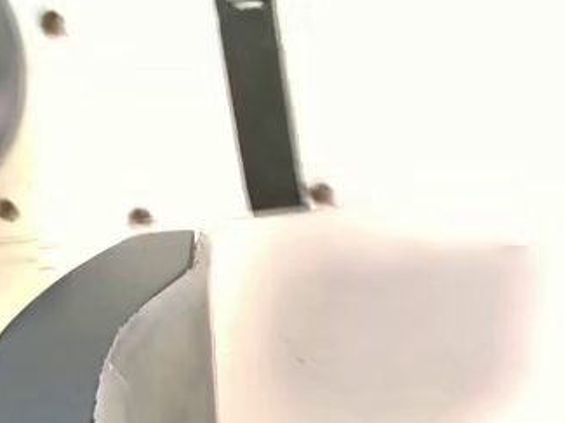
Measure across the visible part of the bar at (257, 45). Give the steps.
Real size ≈ 1.8 cm
Endpoints: (223, 50), (280, 42)
Size in the image = √((280 - 223)² + (50 - 42)²) = 58 px
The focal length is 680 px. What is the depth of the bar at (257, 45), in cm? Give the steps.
Distance = focal length × real size / size in the image = 680 × 1.8 / 58 = 21.1 cm
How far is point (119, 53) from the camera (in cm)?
22.0
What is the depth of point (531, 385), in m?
0.257
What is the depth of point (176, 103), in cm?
22.6
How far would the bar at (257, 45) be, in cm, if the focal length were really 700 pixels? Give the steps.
Distance = focal length × real size / size in the image = 700 × 1.8 / 58 = 21.7 cm
